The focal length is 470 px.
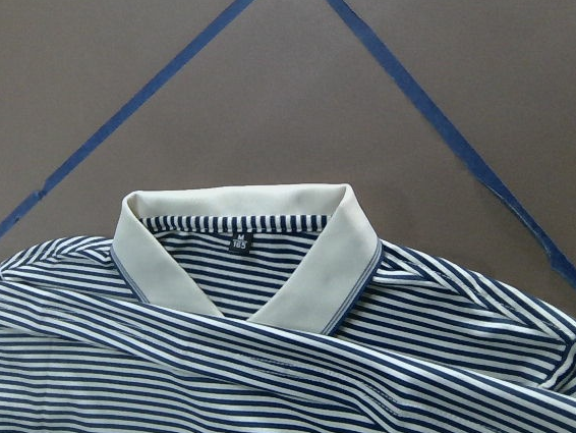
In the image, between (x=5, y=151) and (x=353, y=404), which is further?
(x=5, y=151)

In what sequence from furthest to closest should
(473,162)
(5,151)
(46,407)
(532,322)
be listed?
(5,151)
(46,407)
(473,162)
(532,322)

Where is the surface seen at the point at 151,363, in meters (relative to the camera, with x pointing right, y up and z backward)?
(-0.087, -0.093, -0.300)

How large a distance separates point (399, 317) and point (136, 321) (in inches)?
6.42

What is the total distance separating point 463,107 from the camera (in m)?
0.286

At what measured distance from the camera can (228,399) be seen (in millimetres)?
287

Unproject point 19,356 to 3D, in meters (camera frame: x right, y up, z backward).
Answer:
(-0.190, -0.099, -0.330)

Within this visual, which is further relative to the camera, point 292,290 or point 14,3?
point 14,3

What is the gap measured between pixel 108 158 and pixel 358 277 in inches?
8.27

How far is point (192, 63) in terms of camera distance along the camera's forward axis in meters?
0.337

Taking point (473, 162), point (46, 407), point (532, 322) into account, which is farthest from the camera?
point (46, 407)

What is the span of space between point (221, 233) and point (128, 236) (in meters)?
0.061

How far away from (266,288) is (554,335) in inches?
6.43

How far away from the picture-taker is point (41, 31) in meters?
0.377

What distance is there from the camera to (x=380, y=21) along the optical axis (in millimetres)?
301

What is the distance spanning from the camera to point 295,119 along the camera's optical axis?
315mm

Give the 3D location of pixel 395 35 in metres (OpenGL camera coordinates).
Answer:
(0.068, 0.115, -0.298)

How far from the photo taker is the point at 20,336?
0.329 m

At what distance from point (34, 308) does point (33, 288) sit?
15 millimetres

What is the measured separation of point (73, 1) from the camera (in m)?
0.369

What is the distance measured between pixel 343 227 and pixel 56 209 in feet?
0.763

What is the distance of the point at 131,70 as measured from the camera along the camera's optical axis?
0.351 metres

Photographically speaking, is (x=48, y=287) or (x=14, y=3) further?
(x=14, y=3)
